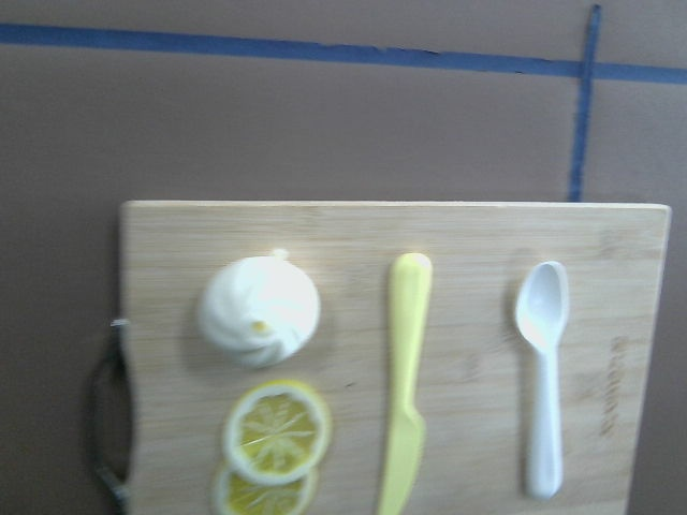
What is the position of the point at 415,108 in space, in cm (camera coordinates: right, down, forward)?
(4.2, -8.8, 29.0)

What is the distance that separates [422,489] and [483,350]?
96 millimetres

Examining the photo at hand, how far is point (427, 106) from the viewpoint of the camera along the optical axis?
0.29 meters

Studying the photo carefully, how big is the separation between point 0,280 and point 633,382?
39.3 centimetres

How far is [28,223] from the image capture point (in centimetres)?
25.6

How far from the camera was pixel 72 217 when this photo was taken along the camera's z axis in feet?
0.85

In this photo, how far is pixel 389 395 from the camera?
0.31 metres

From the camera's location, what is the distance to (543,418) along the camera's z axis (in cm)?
32.7

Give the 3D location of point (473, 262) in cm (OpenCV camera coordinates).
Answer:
(8.0, 0.1, 30.6)

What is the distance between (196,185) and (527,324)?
0.22 meters

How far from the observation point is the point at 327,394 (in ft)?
0.95

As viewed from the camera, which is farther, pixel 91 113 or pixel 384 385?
pixel 384 385

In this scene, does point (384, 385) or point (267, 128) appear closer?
point (267, 128)

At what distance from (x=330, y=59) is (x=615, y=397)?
0.29 meters

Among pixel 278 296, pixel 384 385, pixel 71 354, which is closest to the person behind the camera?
pixel 278 296

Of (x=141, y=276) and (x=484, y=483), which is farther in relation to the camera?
(x=484, y=483)

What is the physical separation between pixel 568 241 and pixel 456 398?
4.80 inches

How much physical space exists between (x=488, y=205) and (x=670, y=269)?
14.8cm

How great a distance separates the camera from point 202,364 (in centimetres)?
26.9

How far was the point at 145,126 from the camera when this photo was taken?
0.854 feet

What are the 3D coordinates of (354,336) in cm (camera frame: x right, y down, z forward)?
(0.6, 4.4, 29.1)

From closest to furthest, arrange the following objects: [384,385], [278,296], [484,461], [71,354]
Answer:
[278,296], [71,354], [384,385], [484,461]

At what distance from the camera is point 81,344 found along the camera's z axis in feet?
0.88
